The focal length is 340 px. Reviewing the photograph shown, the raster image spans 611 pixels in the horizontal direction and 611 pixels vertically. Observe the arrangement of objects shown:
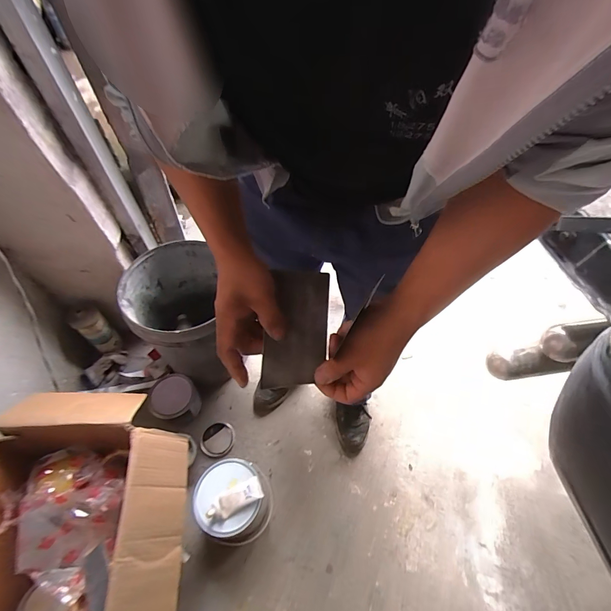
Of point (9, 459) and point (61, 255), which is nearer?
point (9, 459)

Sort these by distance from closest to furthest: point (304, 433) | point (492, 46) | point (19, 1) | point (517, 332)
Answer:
1. point (492, 46)
2. point (19, 1)
3. point (304, 433)
4. point (517, 332)

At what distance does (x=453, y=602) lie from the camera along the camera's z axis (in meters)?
0.804

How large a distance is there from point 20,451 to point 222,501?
0.423 metres

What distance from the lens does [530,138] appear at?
0.607 feet

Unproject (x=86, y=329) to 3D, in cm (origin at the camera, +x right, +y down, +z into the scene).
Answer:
(-64.7, 7.2, 99.2)

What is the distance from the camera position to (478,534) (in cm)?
88.2

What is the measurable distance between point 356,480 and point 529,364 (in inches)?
21.68

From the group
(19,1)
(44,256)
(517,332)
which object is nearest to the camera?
(19,1)

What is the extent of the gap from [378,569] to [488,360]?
0.592 m

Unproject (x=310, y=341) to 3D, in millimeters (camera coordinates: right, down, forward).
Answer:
(6, 41, 386)

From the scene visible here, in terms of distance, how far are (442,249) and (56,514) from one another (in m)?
0.842

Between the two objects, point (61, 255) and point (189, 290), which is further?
point (189, 290)

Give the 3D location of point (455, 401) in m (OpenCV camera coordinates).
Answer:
(0.486, 0.311, 1.085)

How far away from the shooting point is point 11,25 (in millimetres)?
549

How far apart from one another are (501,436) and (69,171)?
4.352 ft

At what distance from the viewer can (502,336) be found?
1.364 meters

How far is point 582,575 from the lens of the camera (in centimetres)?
84.2

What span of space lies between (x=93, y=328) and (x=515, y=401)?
4.344 feet

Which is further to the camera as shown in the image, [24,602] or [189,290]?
[189,290]

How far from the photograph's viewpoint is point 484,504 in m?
0.923

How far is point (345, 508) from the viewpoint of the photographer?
90.8cm

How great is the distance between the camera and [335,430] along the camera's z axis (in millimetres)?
1030
